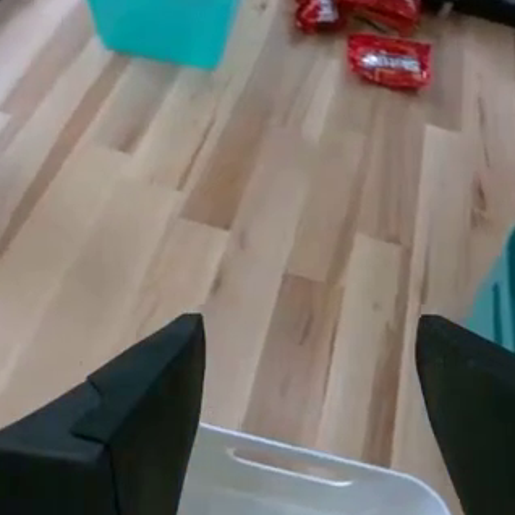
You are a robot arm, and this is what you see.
Tell which is farther away: the teal bin @ <174, 33> or the white tray. The teal bin, by depth.
Tell me the width of the red packet @ <389, 60> in the real world. Use centimeters. Round it. Close to 8 centimeters.
How far does the red packet @ <389, 60> lie from the point of view of this shot, in centimeters? Round it. I'd say 50 centimeters.
